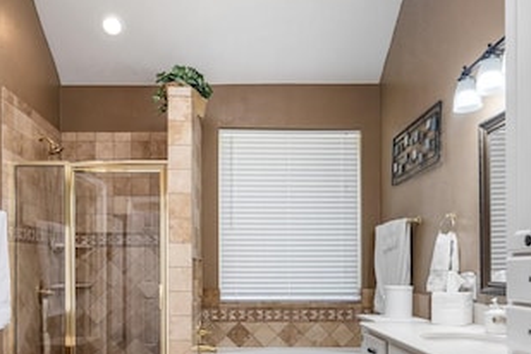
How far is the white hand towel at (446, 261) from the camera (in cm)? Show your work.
Edges: (443, 232), (444, 292)
Actual size ≈ 30.9 cm
Apparent size = √((444 − 443)² + (292 − 232)²) = 60 px
Focal length ≈ 540 px
Depth = focal length × actual size ÷ apparent size = 540 × 30.9 ÷ 60 = 278.1 cm
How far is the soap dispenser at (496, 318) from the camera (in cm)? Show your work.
Edges: (496, 297), (496, 335)
Actual size ≈ 16.5 cm
Apparent size = 335 − 297 = 38 px
Depth = focal length × actual size ÷ apparent size = 540 × 16.5 ÷ 38 = 234.5 cm
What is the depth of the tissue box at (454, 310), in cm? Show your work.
Edges: (430, 308), (472, 308)
Actual size ≈ 20.7 cm
Apparent size = 472 − 430 = 42 px
Depth = focal length × actual size ÷ apparent size = 540 × 20.7 ÷ 42 = 266.1 cm
